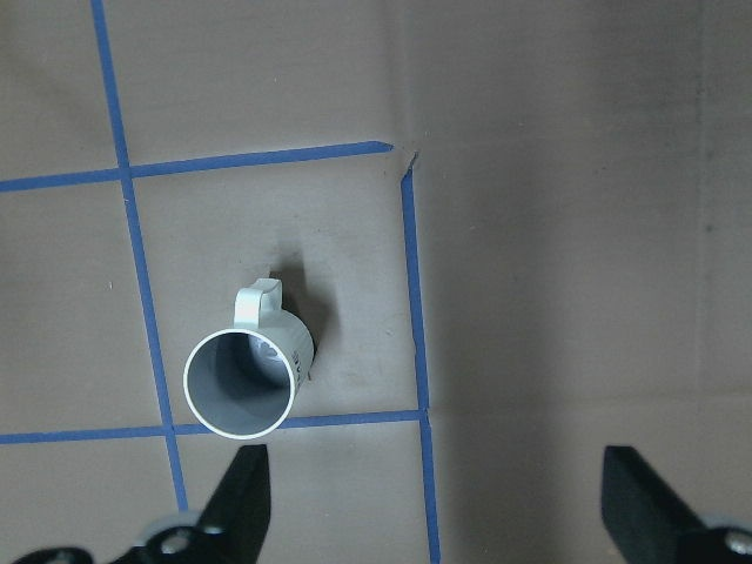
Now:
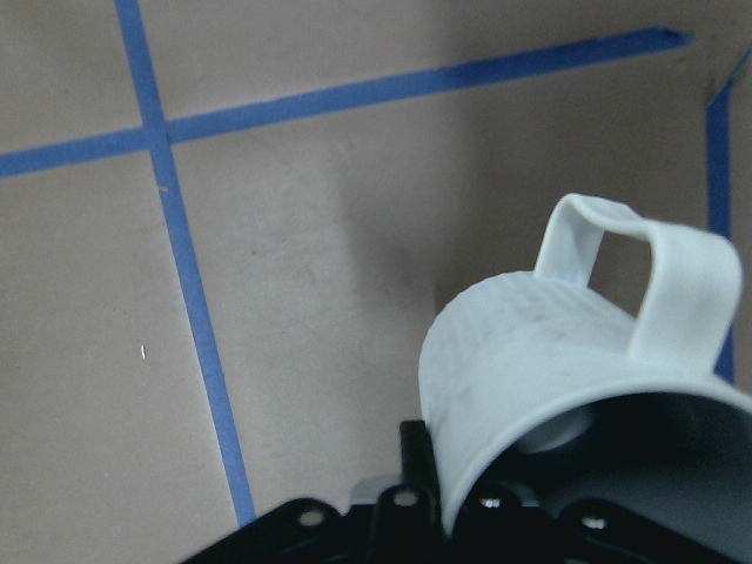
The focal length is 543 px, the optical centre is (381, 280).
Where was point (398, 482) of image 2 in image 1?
on the gripper
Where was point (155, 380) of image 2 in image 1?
[115, 302]
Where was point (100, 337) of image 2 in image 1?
[87, 277]
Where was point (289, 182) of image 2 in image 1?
[191, 202]
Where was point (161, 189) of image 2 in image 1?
[125, 200]
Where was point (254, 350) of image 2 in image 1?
[168, 290]
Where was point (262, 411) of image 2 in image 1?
[171, 324]
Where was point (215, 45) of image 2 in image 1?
[157, 130]
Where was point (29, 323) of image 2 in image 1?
[50, 266]
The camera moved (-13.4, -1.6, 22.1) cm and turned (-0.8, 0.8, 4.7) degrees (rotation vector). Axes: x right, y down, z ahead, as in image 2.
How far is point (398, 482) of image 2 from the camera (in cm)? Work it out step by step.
Same point in image 1: it moves with the camera, so can't triangulate
Depth by eye ≈ 12.6 cm
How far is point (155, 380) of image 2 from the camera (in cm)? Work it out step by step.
Same point in image 1: (115, 302)
Lens distortion: small
Without the rotation = (115, 302) rotated by (0.8, -0.8, -4.7) degrees = (108, 317)
Parallax in y = 317 − 380 = -63 px
Pixels from centre = 317 − 280 = 37 px
Depth = (focal length × move down − pixels from centre × move ahead) ÷ parallax = (543 × (-1.6) − 37 × 22.1) ÷ (-63) = (-868.8 − 817.7) ÷ (-63) = -1686.5 ÷ (-63) = 26.8 cm
